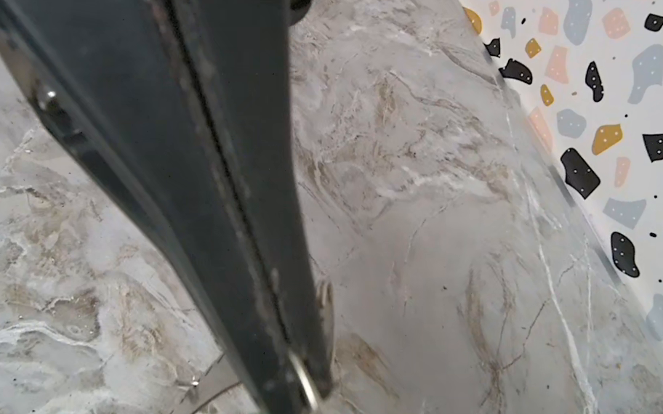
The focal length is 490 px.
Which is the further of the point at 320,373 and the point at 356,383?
the point at 356,383

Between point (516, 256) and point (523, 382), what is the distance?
120 mm

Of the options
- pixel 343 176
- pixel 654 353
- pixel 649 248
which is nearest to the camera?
pixel 343 176

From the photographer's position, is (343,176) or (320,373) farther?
(343,176)

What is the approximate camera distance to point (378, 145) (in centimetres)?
51.1

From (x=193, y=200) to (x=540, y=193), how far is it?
0.577 metres

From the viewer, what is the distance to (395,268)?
44.8 centimetres

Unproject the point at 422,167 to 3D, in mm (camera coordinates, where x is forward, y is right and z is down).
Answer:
(521, 93, -40)

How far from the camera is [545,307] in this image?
0.498m

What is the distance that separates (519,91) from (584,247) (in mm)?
221

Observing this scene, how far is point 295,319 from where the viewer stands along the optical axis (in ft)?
0.230

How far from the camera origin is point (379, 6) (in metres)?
0.632

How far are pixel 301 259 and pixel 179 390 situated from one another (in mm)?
299

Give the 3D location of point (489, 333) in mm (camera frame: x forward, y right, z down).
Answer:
(456, 139, 105)

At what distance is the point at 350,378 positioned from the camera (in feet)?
1.258

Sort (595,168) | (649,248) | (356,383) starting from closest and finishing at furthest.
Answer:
1. (356,383)
2. (649,248)
3. (595,168)

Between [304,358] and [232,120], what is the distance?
0.033 meters

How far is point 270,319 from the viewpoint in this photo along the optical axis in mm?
68

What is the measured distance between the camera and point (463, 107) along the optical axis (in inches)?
23.48

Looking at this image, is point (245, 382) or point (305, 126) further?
point (305, 126)

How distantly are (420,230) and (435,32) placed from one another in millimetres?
300

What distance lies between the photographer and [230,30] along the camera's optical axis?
0.205 feet

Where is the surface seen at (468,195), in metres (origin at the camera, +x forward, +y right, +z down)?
(0.530, 0.142, -0.013)
